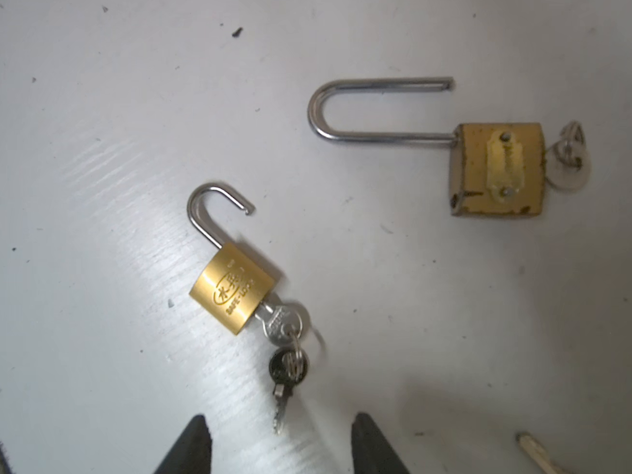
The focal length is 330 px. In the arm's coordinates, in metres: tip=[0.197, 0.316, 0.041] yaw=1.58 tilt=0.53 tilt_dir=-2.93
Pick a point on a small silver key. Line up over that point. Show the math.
Small silver key: at (288, 366)
Where the gripper would land: (288, 391)
Offset right in the image ≈ 0.000 m
Offset up in the image ≈ 0.009 m
Image right, in the arm's axes = (cos(yaw), sin(yaw)) = (cos(1.58), sin(1.58)) = (-0.009, 1.000)
Image up, in the arm's axes = (-sin(yaw), cos(yaw)) = (-1.000, -0.009)
Move = offset right * image right + offset up * image up = 0.000 * (-0.009, 1.000) + 0.009 * (-1.000, -0.009) = (-0.009, 0.000) m
Goal = tip + move = (0.197, 0.316) + (-0.009, 0.000) = (0.188, 0.316) m
Distance to move = sqrt((-0.009)^2 + 0.000^2) = 0.009 m
Lined up before moving (within 0.02 m)? 0.009 < 0.02, so yes
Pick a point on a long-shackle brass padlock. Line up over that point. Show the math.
Long-shackle brass padlock: at (498, 176)
Where the gripper would land: (288, 391)
Offset right in the image ≈ 0.071 m
Offset up in the image ≈ 0.072 m
Image right, in the arm's axes = (cos(yaw), sin(yaw)) = (cos(1.58), sin(1.58)) = (-0.009, 1.000)
Image up, in the arm's axes = (-sin(yaw), cos(yaw)) = (-1.000, -0.009)
Move = offset right * image right + offset up * image up = 0.071 * (-0.009, 1.000) + 0.072 * (-1.000, -0.009) = (-0.073, 0.070) m
Goal = tip + move = (0.197, 0.316) + (-0.073, 0.070) = (0.124, 0.386) m
Distance to move = sqrt((-0.073)^2 + 0.070^2) = 0.101 m
Lined up before moving (within 0.02 m)? 0.101 >= 0.02, so no
